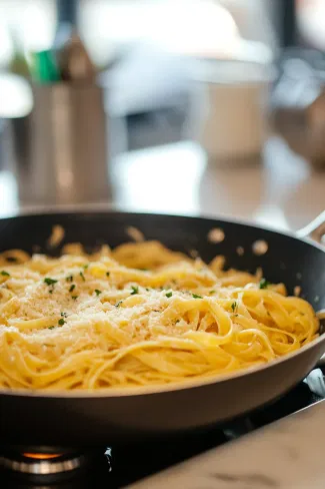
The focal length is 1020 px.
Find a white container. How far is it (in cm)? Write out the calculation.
Position in the image: (230, 109)
Edges: (228, 162), (233, 61)
Apparent size = √((233 - 228)² + (162 - 61)²) = 101 px
Actual size ≈ 16.4 cm
Depth = focal length × actual size / apparent size = 1020 × 16.4 / 101 = 165.6 cm
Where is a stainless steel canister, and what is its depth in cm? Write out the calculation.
Position in the image: (62, 146)
Edges: (56, 203), (67, 83)
Apparent size = √((67 - 56)² + (203 - 83)²) = 121 px
Actual size ≈ 17.1 cm
Depth = focal length × actual size / apparent size = 1020 × 17.1 / 121 = 144.1 cm
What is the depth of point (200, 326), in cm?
100.7
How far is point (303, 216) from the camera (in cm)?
141.3
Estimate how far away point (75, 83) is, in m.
1.42
